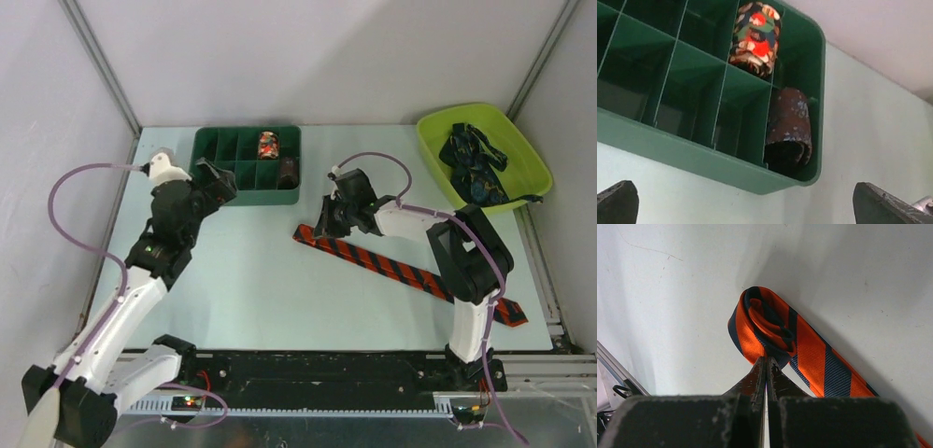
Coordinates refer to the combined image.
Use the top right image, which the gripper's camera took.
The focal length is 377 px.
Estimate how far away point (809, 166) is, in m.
0.415
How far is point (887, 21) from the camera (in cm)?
59.4
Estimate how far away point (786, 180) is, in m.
0.383
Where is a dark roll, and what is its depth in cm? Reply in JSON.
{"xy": [790, 128], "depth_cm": 39.6}
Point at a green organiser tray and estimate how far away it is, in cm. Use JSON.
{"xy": [637, 133], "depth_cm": 33.4}
